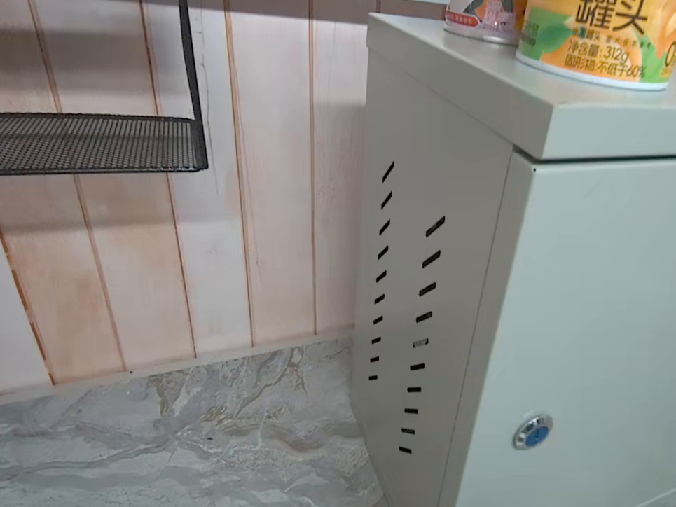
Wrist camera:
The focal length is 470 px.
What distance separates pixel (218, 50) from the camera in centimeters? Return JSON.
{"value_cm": 47.0}

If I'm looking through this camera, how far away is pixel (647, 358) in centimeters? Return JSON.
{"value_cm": 25.9}

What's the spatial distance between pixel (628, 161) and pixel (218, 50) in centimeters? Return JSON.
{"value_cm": 39.0}

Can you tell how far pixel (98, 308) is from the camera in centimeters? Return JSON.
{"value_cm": 54.8}

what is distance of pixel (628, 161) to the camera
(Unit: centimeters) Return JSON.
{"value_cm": 18.2}

